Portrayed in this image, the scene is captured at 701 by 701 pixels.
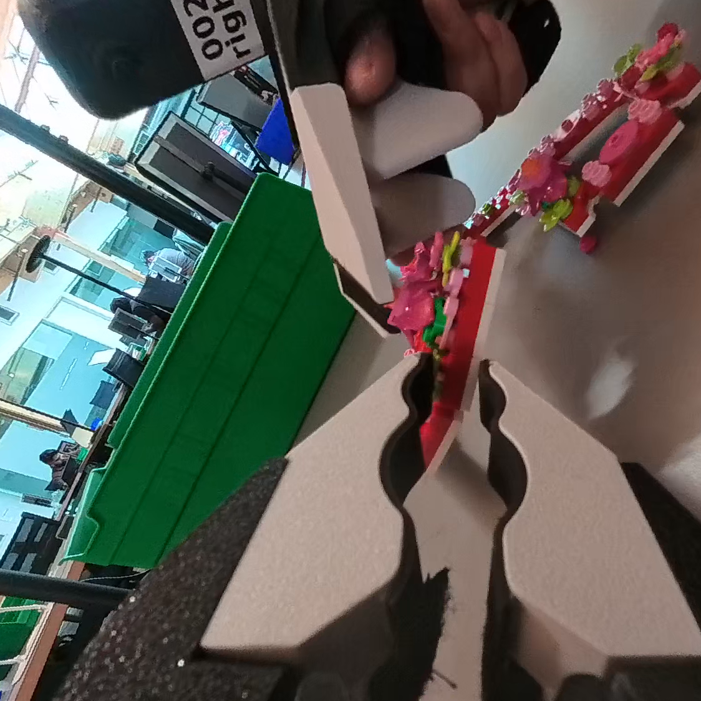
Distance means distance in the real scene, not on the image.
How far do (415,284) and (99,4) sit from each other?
159mm

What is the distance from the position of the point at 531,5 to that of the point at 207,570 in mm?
243

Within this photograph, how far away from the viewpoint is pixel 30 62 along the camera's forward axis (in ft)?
19.002

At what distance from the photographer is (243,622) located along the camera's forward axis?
0.066 metres

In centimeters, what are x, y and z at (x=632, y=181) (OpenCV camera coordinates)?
(10.2, -6.0, 17.3)

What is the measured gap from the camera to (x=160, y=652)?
65mm

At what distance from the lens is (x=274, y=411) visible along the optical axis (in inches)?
15.05

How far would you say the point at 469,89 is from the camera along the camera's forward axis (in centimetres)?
20.2

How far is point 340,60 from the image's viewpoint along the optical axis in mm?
171

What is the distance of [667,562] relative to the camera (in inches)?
2.51

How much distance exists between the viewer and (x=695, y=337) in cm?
13.2

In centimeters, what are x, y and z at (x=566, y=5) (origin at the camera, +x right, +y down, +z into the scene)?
(14.1, -21.8, 33.0)

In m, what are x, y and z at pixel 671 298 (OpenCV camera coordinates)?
(0.103, -0.017, 0.147)

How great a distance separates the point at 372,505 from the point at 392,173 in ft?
0.372

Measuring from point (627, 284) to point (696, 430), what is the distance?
2.59 inches

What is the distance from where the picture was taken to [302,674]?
0.060 metres
